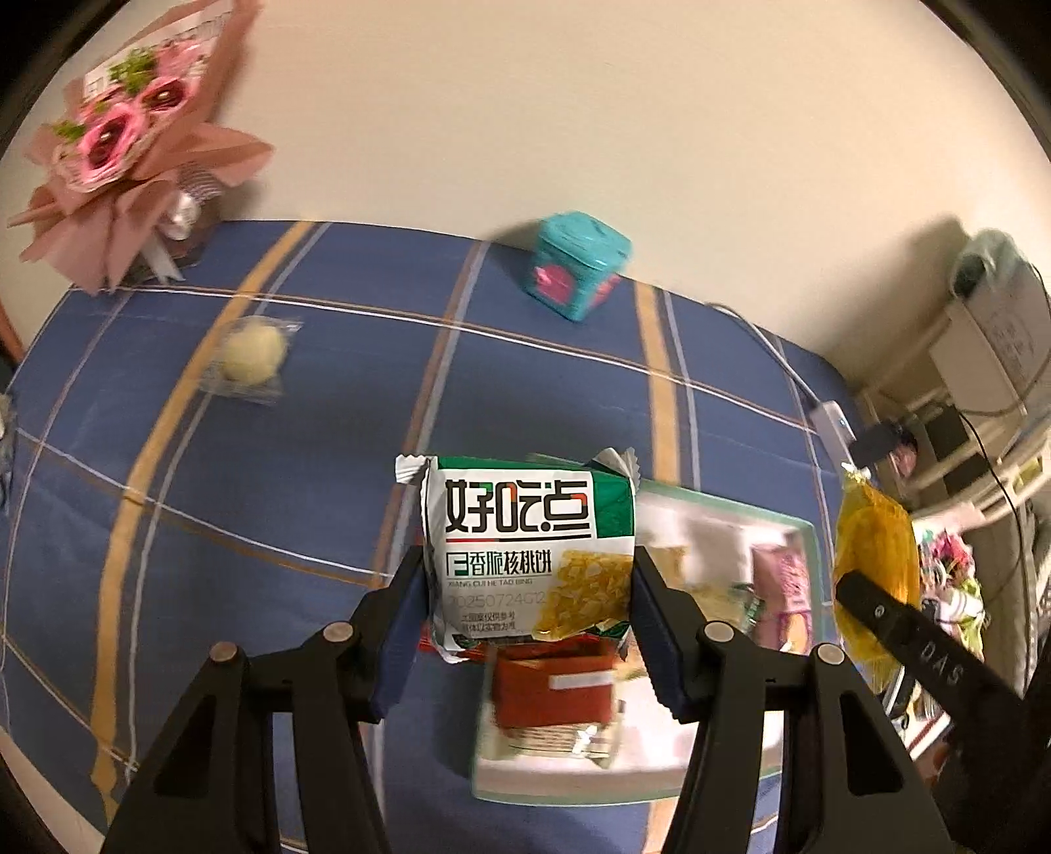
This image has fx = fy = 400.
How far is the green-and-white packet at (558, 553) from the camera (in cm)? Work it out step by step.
True size ~ 5.6 cm
Edge pixels: (427, 557), (632, 551)
Apparent size = sqrt((632 - 427)**2 + (557 - 551)**2) = 205 px
Distance = focal length * true size / apparent size = 400 * 5.6 / 205 = 10.9 cm
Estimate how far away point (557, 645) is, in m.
0.214
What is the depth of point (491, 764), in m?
0.198
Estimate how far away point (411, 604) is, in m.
0.089
